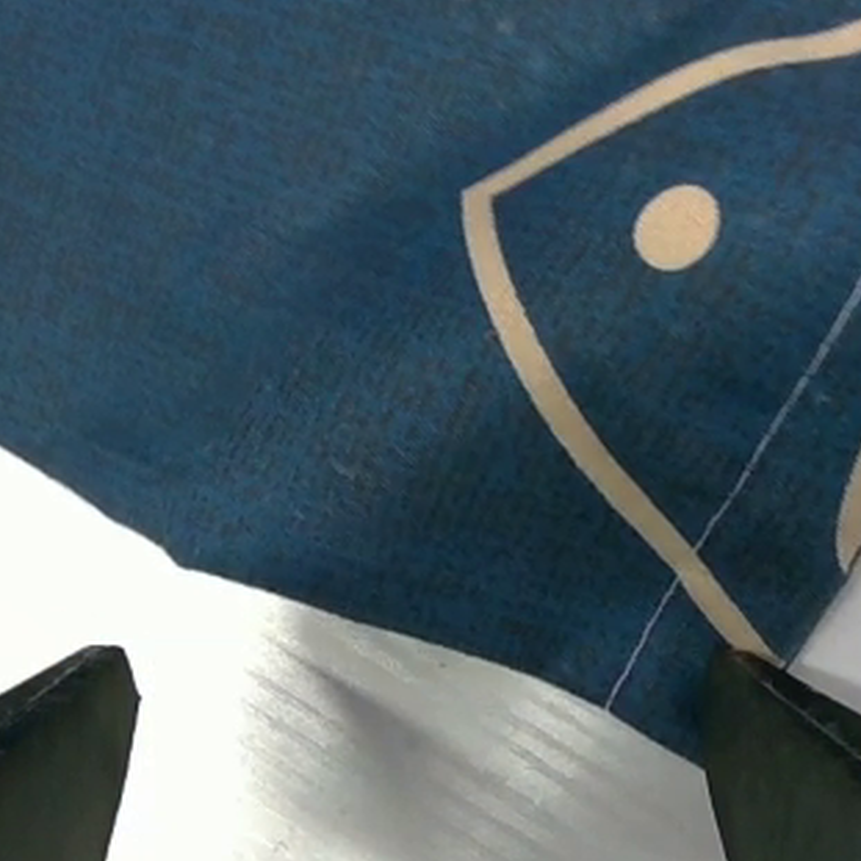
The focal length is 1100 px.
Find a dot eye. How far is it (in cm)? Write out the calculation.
Position in the image: (676, 217)
Edge pixels: (635, 228), (718, 228)
Size in the image = 718 - 635 = 83 px
Physical size ≈ 1.1 cm
Distance = focal length · physical size / size in the image = 1100 · 1.1 / 83 = 14.6 cm
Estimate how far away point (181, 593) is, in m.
0.181
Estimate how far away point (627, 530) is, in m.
0.154
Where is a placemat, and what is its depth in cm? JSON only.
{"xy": [92, 139], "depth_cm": 17.8}
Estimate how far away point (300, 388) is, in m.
0.169
